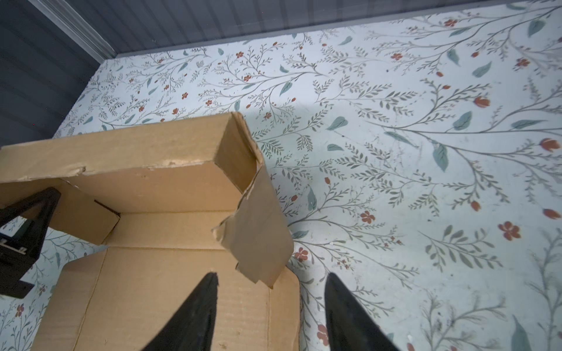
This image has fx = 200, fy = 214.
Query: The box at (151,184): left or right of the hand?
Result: left
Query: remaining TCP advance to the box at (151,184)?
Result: about 14.8 centimetres
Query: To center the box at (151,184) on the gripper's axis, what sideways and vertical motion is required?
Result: 14.3 centimetres left, 3.5 centimetres down
